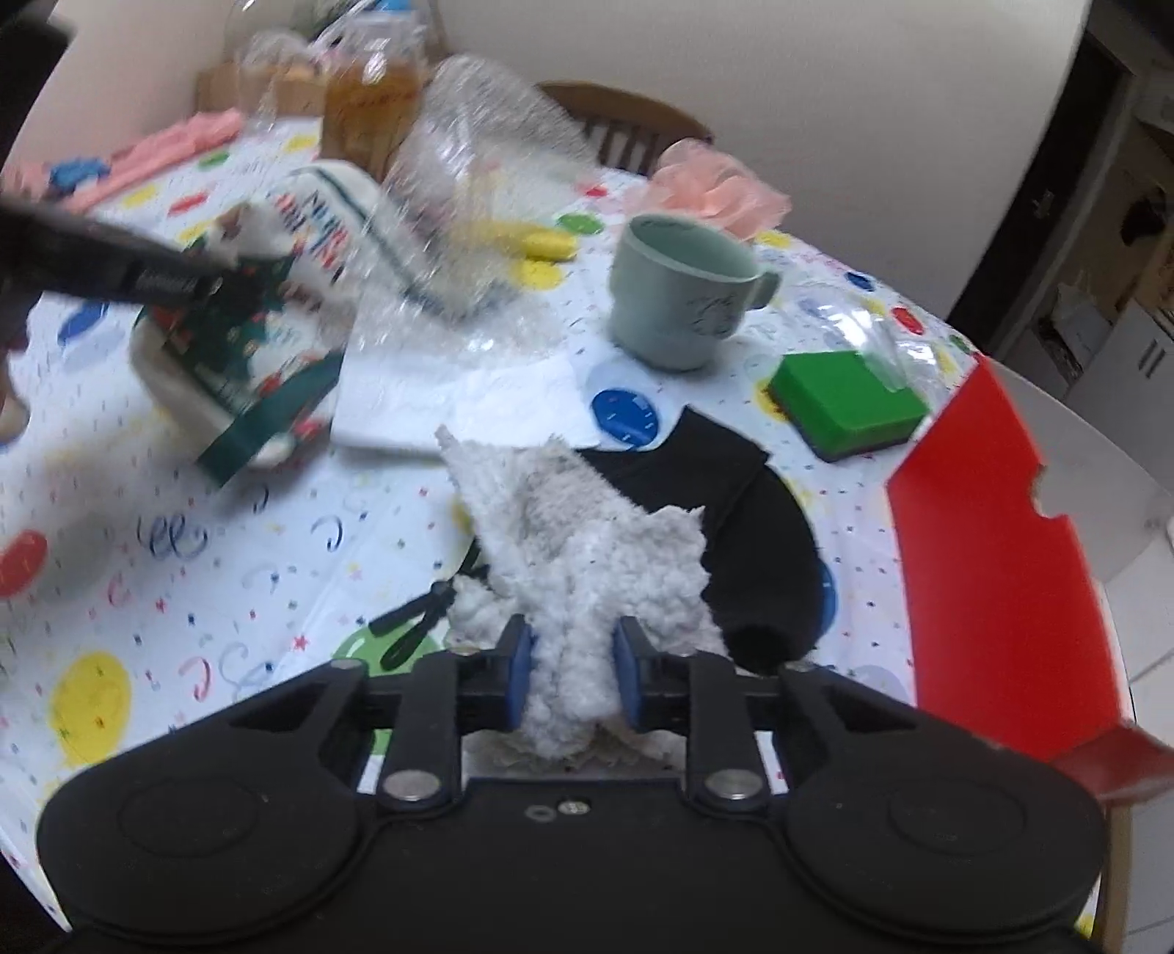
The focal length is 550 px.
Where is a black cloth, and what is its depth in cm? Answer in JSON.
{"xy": [764, 594], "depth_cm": 20.9}
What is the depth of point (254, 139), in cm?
53.6
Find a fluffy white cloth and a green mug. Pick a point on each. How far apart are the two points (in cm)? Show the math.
Fluffy white cloth: pixel (577, 558), depth ≈ 15.1 cm
Green mug: pixel (687, 282), depth ≈ 26.7 cm
Gap in the image plane ≈ 14.2 cm
Depth gap = 26.7 - 15.1 = 11.6 cm
Straight-line distance = √(gap in the image plane² + depth gap²) = √(14.2² + 11.6²) = 18.3 cm
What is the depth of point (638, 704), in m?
0.095
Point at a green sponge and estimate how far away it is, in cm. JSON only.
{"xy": [841, 409], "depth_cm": 29.4}
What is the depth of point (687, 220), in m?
0.314
